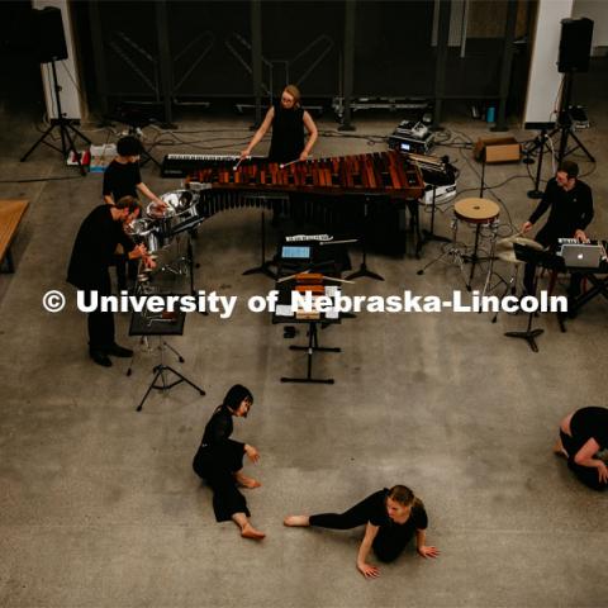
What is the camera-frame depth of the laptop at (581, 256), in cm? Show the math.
Opposite edges: (559, 255), (602, 256)
Real span parallel to the image plane ≈ 36.9 cm
Apparent span = √((602 − 559)² + (256 − 255)²) = 43 px
Focal length ≈ 970 px
Distance from the camera = focal length × real span / apparent span = 970 × 36.9 / 43 = 832.4 cm
